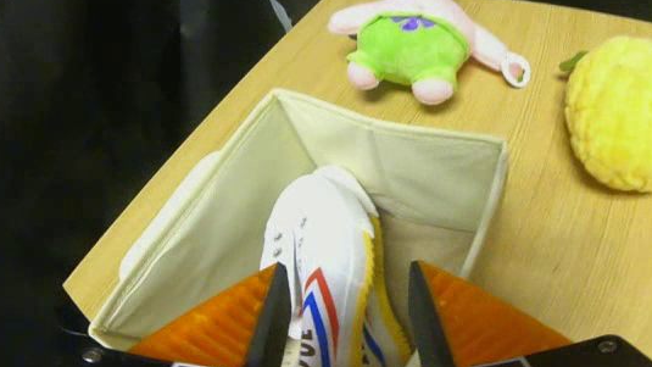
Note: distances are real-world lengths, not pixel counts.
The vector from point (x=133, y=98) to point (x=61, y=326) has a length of 76.6 cm.
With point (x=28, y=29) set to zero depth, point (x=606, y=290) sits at -31.9 cm.
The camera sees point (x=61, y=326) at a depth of 87.5 cm.
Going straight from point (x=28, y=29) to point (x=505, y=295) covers 94.9 cm.
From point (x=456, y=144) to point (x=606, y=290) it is 23.0 cm.
